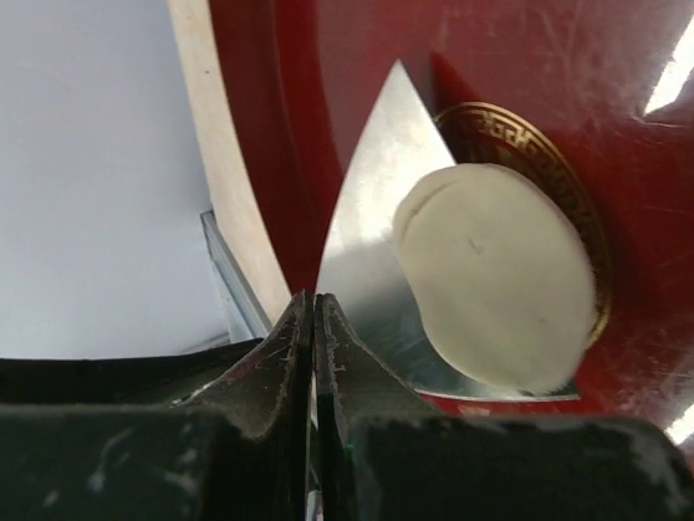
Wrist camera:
the dough width (real)	4.0 centimeters
estimated depth of the dough	11.5 centimeters
